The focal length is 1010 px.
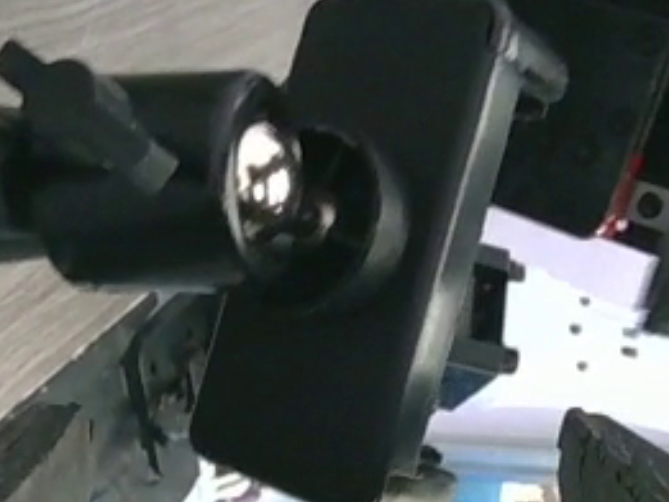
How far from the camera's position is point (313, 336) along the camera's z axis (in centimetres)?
13.8

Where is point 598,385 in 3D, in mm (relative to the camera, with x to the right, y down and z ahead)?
(126, 64, 476)

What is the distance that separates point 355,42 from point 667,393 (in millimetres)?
380

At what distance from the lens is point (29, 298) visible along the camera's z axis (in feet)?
1.238

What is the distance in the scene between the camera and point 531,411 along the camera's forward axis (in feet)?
2.630

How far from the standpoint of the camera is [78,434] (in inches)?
5.59

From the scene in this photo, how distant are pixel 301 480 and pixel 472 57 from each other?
0.201 ft

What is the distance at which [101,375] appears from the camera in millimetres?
423

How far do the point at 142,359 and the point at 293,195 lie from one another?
0.335 m

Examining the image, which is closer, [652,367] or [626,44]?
[626,44]

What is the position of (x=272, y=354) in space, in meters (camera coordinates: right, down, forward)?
(-0.009, 0.015, 0.141)

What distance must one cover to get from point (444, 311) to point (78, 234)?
49 mm

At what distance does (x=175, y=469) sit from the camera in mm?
478

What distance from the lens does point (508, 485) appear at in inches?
33.48

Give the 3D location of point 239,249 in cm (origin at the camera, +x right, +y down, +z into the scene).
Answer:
(-1.1, 0.0, 11.3)

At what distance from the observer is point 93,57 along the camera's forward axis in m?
0.423

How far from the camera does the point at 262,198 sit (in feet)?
0.379

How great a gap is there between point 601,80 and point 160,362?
0.296 metres

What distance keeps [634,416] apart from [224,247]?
15.94 inches

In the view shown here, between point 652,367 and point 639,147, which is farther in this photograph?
point 652,367
